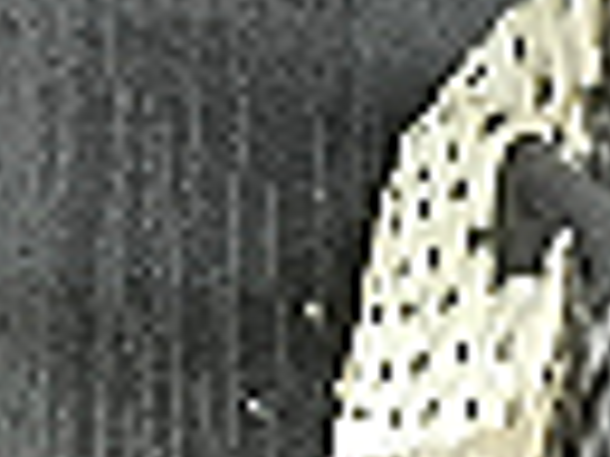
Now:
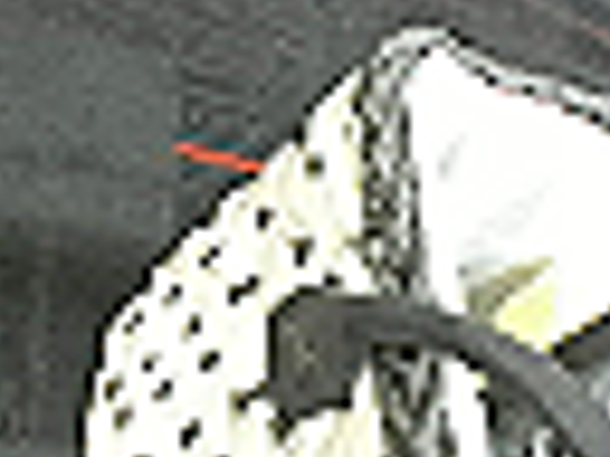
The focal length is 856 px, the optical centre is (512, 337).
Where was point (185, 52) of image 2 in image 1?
out of view
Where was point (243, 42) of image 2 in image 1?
out of view
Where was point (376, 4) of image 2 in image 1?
out of view
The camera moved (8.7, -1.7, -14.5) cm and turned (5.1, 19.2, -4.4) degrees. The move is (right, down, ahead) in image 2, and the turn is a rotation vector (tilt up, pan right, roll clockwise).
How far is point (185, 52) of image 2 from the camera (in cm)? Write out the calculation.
Match in image 1: out of view, so can't triangulate
Estimated depth ~ 51.6 cm
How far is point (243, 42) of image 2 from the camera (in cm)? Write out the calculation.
Match in image 1: out of view, so can't triangulate
Estimated depth ~ 54.5 cm
